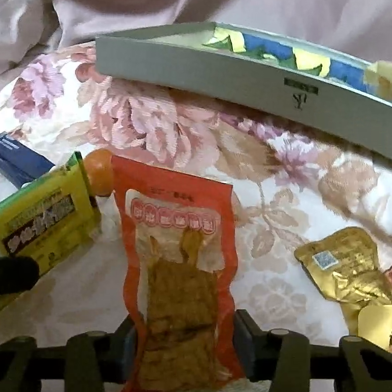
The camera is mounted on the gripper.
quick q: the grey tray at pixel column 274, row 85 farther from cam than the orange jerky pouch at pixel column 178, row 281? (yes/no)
yes

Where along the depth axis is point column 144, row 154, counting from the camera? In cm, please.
29.2 cm, roughly.

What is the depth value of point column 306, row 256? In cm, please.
It's about 21.2 cm away.

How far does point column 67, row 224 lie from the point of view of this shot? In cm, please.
Roughly 19.3 cm from the viewpoint.

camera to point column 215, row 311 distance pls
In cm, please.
Approximately 14.2 cm.

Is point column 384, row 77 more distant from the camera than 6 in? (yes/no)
yes

